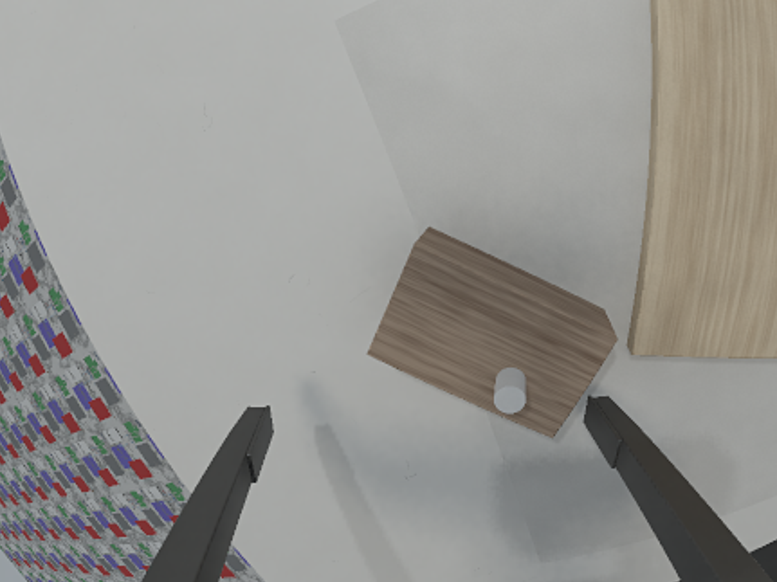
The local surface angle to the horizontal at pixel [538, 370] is 0°.
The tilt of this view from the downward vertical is 24°.
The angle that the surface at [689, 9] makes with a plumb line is 90°.
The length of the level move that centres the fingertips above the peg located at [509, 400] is 1 inch.
